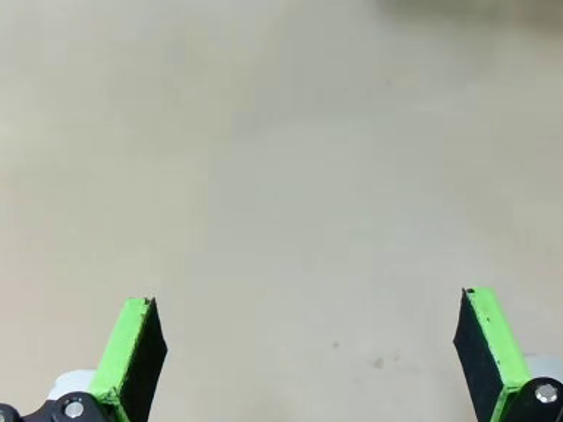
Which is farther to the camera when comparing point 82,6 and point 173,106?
point 82,6

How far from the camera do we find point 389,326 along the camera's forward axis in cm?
29.5

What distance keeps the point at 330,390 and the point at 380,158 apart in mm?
151

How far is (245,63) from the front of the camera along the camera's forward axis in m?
0.413

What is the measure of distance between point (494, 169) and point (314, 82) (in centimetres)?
14.7

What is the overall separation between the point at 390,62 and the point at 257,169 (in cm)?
12.7

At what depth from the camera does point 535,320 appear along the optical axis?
0.273m

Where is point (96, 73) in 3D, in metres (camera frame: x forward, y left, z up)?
(0.456, 0.169, 0.123)

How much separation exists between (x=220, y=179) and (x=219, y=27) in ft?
0.514

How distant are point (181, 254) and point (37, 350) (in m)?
0.127

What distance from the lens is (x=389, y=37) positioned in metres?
0.390

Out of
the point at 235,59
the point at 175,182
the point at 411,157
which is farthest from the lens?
the point at 235,59

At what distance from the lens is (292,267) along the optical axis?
326mm

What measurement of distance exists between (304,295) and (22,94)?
34.9 centimetres

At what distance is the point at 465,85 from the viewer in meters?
0.353

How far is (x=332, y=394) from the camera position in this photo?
285 mm

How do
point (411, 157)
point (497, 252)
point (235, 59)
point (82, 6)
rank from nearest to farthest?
1. point (497, 252)
2. point (411, 157)
3. point (235, 59)
4. point (82, 6)

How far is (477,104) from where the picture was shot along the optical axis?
344mm

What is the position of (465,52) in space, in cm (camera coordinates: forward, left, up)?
(36.6, -13.6, 11.6)

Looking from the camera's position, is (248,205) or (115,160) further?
(115,160)

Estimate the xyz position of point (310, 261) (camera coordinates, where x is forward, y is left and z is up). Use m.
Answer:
(0.324, -0.017, -0.031)

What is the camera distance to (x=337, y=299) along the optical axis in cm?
30.9

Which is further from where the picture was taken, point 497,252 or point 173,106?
point 173,106
